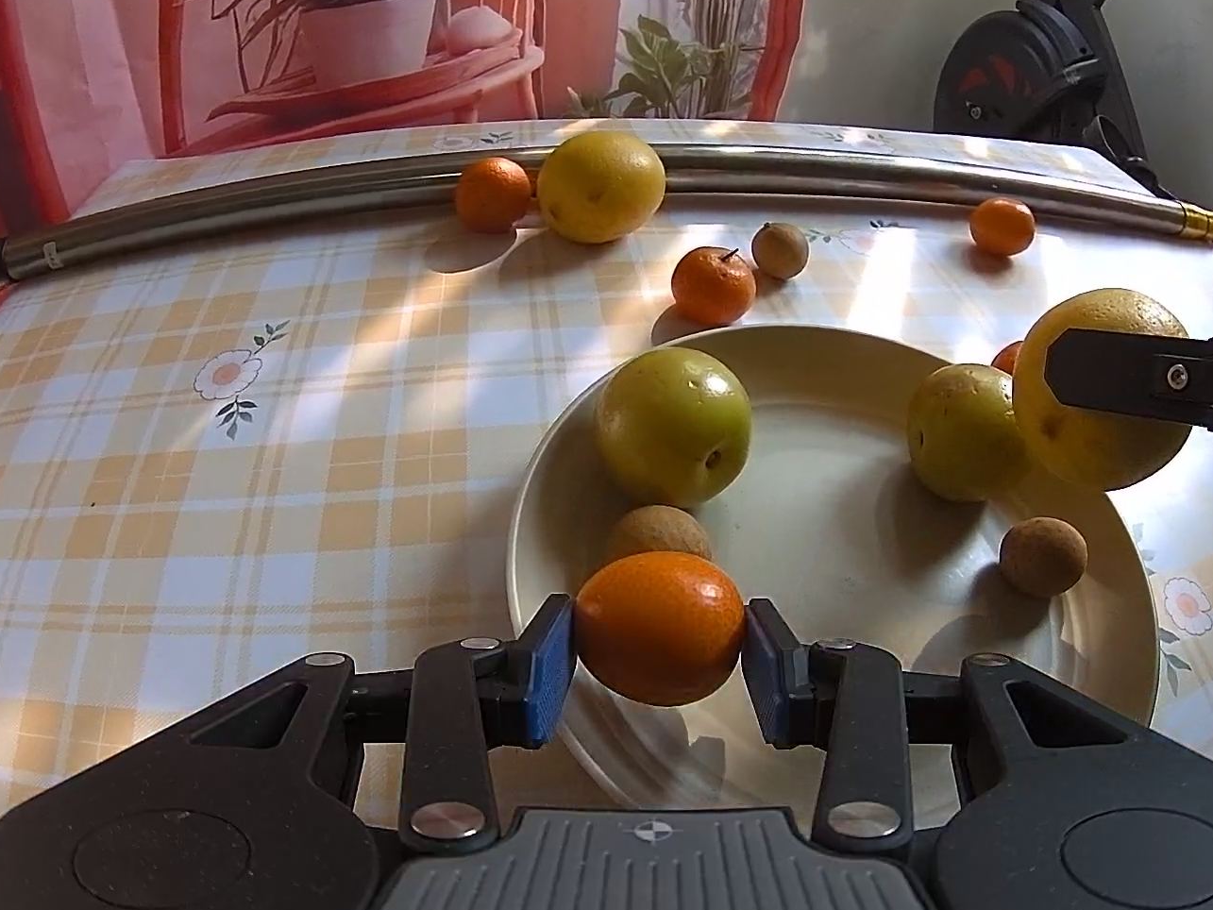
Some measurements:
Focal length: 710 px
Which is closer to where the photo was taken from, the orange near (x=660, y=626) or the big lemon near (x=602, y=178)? The orange
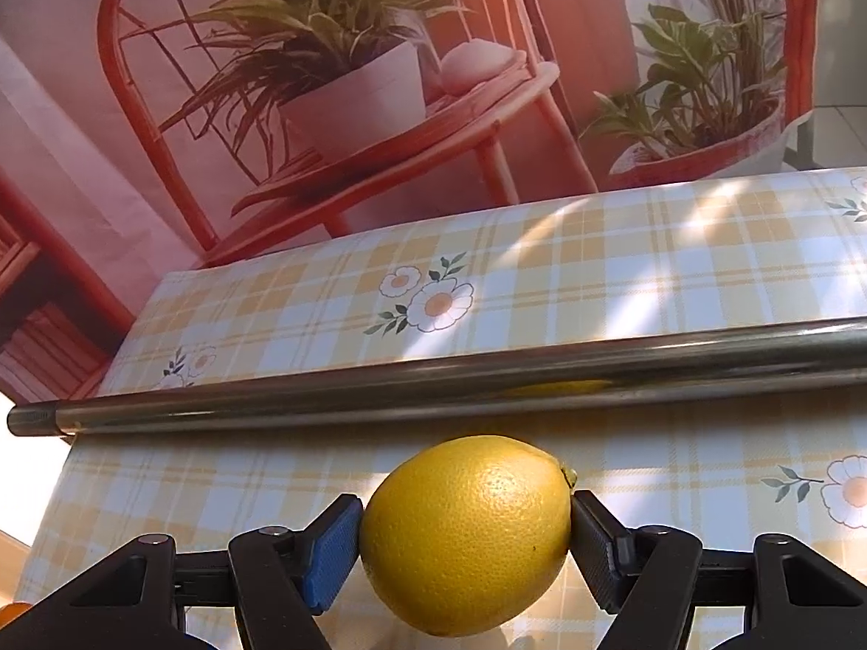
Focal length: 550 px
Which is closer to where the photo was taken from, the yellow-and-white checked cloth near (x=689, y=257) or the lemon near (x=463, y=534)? The lemon
